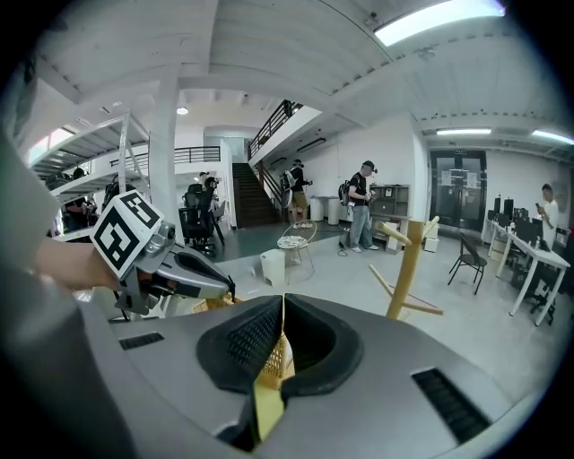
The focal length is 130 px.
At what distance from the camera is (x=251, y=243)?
228.6 cm

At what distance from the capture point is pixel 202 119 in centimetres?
464.5

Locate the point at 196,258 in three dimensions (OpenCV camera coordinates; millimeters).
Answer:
(-144, 54, 191)

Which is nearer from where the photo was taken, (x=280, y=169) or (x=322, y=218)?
(x=322, y=218)

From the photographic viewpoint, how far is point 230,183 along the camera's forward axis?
3.04 meters

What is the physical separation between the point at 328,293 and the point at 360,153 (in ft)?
10.20

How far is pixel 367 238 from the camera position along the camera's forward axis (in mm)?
2465

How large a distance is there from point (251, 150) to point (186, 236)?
592.5cm

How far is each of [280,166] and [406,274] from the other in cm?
595.7

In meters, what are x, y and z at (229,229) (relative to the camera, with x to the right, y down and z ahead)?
(-1.443, 0.117, 3.243)

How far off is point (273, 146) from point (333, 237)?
3.17 meters

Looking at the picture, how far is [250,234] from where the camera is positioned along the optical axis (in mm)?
2817

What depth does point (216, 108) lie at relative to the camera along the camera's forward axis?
15.310ft

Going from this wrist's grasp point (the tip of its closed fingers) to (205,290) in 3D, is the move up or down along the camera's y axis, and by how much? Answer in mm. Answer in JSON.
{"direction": "down", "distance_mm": 37}

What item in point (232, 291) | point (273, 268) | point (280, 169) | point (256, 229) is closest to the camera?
point (232, 291)

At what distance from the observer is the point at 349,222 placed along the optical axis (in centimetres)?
344.1

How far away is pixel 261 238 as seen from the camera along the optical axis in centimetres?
256.7

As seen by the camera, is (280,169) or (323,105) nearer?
(323,105)

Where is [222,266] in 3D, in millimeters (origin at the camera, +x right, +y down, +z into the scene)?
(-831, 543, 1629)

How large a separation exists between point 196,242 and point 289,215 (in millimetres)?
2692

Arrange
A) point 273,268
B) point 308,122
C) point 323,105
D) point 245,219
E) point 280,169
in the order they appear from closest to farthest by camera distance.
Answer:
point 273,268
point 323,105
point 308,122
point 245,219
point 280,169

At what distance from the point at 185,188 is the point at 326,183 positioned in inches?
249.48

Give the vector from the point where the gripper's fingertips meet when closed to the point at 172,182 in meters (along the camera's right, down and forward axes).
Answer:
(-1.227, -0.519, 1.064)

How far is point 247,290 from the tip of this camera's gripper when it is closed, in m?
1.68

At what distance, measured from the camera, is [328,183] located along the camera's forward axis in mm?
3777

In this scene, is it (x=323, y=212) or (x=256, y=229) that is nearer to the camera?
(x=256, y=229)

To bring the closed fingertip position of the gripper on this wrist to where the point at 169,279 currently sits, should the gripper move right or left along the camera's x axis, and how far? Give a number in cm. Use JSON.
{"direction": "left", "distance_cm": 13.7}
